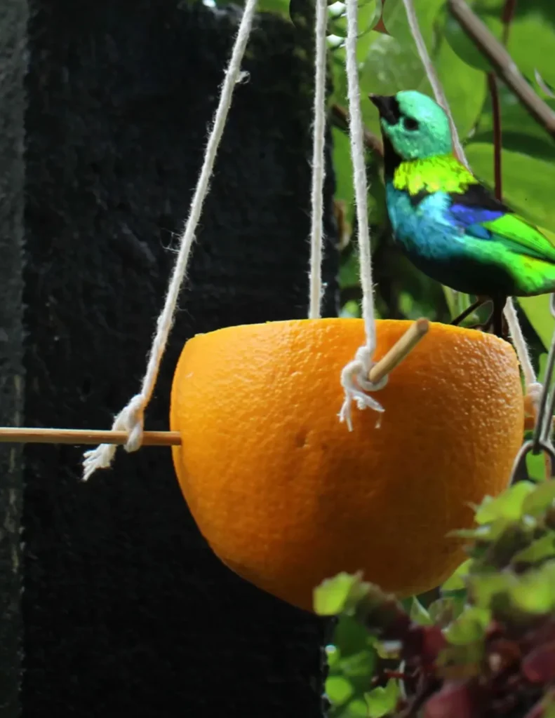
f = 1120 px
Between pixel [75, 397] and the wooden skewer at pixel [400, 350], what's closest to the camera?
the wooden skewer at pixel [400, 350]
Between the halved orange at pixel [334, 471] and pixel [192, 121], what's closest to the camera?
the halved orange at pixel [334, 471]
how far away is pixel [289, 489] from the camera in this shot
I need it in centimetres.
26.5 cm
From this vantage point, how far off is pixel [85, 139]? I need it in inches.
14.7 in
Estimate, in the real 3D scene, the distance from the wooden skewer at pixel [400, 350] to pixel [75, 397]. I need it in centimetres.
15.3 cm
